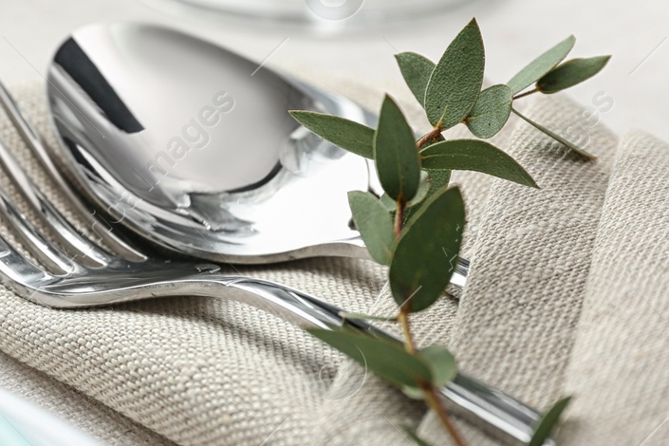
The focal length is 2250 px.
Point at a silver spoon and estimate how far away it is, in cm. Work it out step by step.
Position in the image: (205, 147)
Edges: (50, 68), (463, 278)
Size in pixels = sqrt((463 - 50)**2 + (278 - 68)**2) = 463 px
Physical size ~ 8.1 cm
Depth = focal length * physical size / size in pixels = 2250 * 8.1 / 463 = 39.4 cm
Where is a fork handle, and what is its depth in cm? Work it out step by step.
Position in the image: (332, 319)
Edges: (198, 276), (554, 440)
Size in pixels = sqrt((554 - 198)**2 + (440 - 276)**2) = 392 px
Physical size ~ 5.6 cm
Depth = focal length * physical size / size in pixels = 2250 * 5.6 / 392 = 32.1 cm
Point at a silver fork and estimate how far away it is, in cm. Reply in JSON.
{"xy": [121, 261], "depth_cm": 37.4}
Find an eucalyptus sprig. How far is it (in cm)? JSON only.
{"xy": [438, 225], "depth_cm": 31.9}
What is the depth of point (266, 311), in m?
0.36
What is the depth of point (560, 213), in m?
0.36
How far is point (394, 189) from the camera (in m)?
0.34
